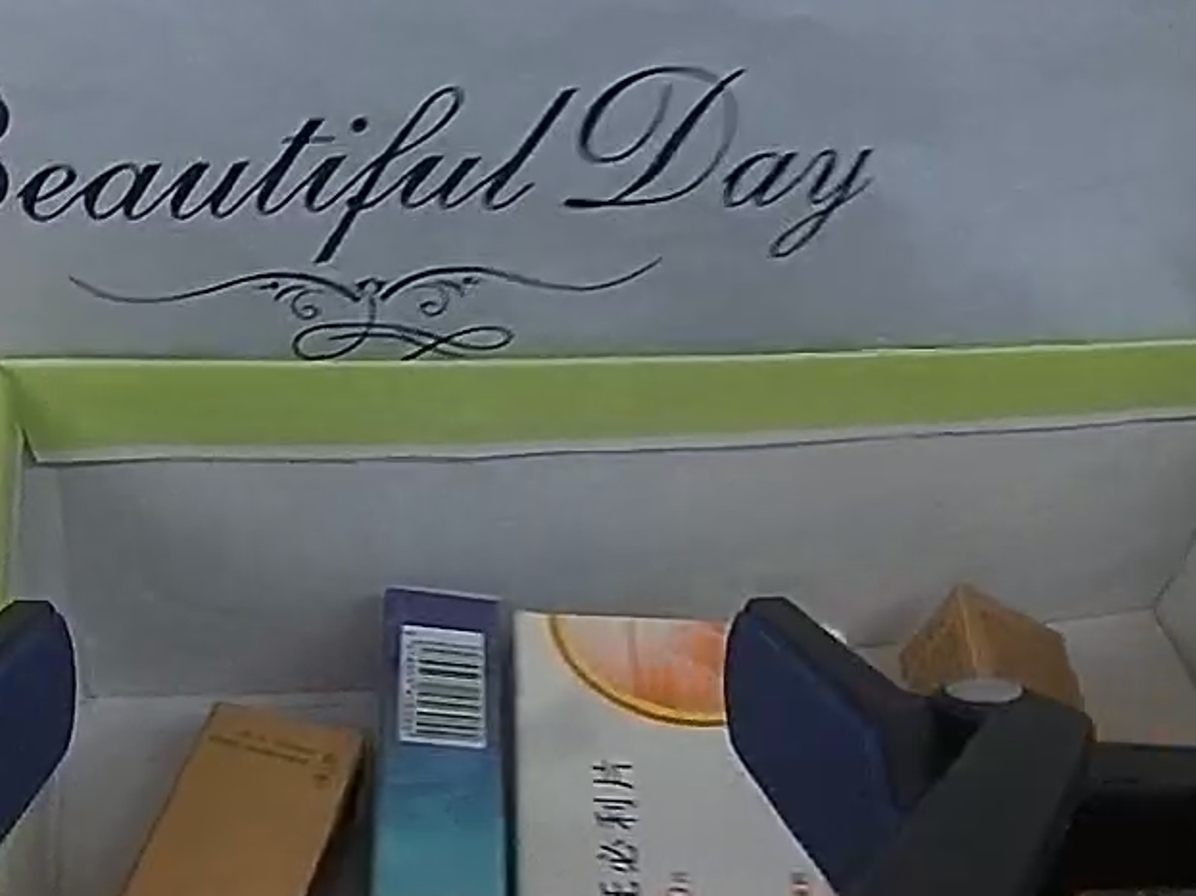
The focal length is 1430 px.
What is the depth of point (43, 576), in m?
0.24
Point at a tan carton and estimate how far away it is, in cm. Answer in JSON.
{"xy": [217, 870], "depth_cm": 22.8}
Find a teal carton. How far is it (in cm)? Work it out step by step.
Location: (438, 822)
Edges: (370, 804), (518, 807)
Apparent size = √((518 - 370)² + (807 - 804)²) = 148 px
True size ≈ 2.5 cm
Distance from the camera = focal length · true size / apparent size = 1430 · 2.5 / 148 = 24.2 cm
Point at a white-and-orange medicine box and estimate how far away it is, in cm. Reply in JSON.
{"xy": [621, 822], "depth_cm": 22.6}
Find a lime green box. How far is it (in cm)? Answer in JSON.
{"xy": [611, 380], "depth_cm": 25.4}
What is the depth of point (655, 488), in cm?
26.8
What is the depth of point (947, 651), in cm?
28.4
